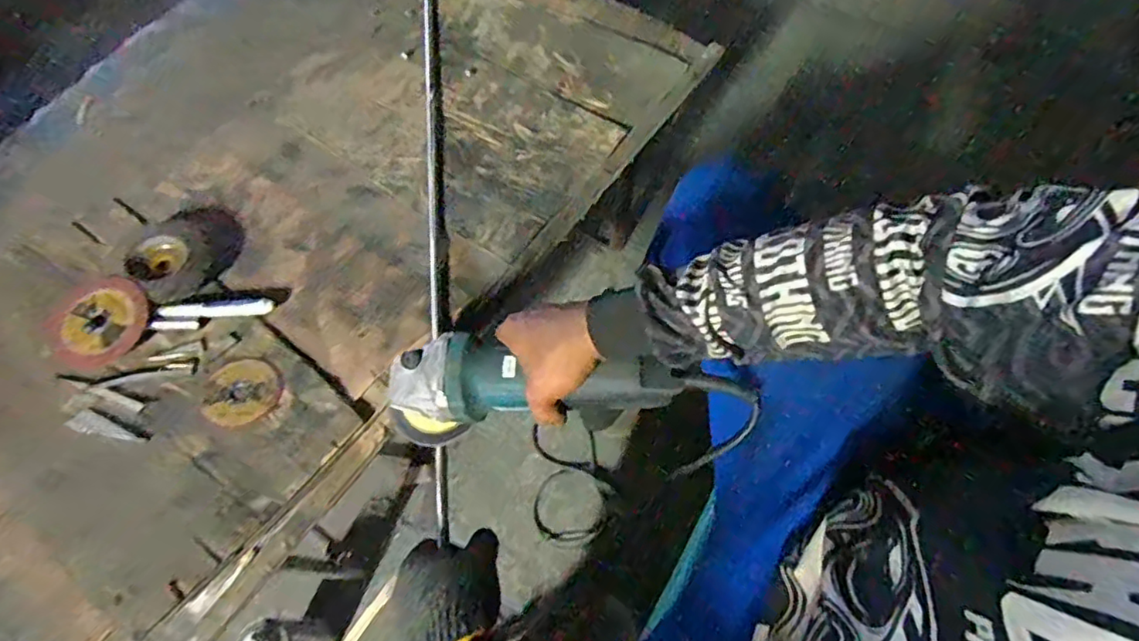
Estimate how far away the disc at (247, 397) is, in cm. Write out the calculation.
Endpoints: (203, 393), (284, 392)
Actual size ≈ 7.7 cm
Size in pixels = √((284 - 203)² + (393 - 392)²) = 81 px
Focal length ≈ 610 px
Distance from the camera = focal length × actual size / size in pixels = 610 × 7.7 / 81 = 58.0 cm
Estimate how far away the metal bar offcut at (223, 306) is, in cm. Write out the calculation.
Endpoints: (155, 312), (276, 306)
Actual size ≈ 12.3 cm
Size in pixels = √((276 - 155)² + (312 - 306)²) = 121 px
Distance from the camera = focal length × actual size / size in pixels = 610 × 12.3 / 121 = 62.0 cm
